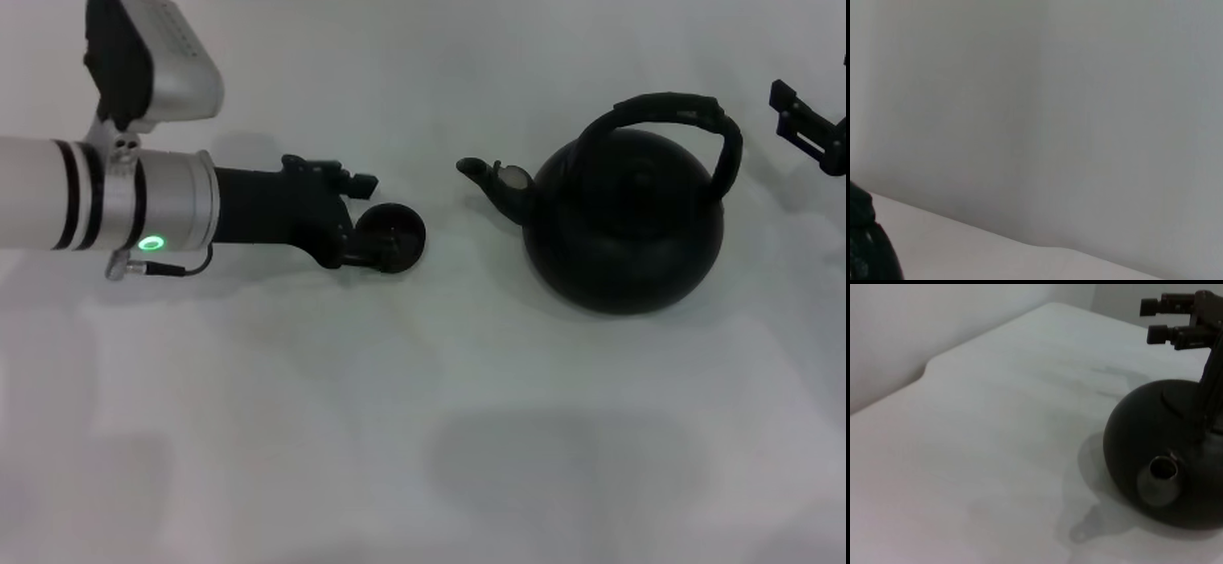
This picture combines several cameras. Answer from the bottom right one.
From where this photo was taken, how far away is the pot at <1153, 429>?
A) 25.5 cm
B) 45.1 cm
A)
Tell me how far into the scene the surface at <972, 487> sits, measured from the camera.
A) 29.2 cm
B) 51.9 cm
A)
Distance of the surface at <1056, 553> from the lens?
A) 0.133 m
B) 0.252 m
B)
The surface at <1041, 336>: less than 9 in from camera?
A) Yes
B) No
B)
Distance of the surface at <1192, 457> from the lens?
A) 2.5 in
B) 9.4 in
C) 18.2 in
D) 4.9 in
B)
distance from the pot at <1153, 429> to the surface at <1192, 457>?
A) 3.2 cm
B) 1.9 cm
A)
